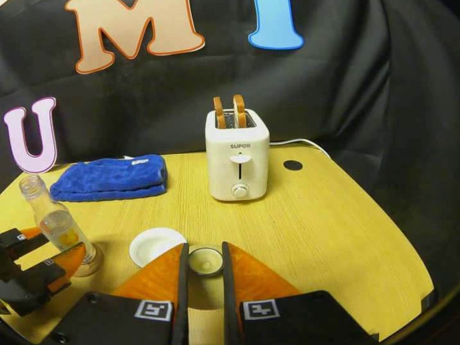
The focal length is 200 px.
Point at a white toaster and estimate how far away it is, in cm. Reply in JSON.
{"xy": [235, 144], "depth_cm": 37.3}
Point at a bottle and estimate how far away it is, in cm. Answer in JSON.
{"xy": [58, 226], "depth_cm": 23.4}
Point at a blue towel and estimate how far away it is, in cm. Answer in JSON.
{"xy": [101, 179], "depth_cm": 52.0}
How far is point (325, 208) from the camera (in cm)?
38.2
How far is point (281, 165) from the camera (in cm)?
57.0
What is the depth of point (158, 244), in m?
0.30
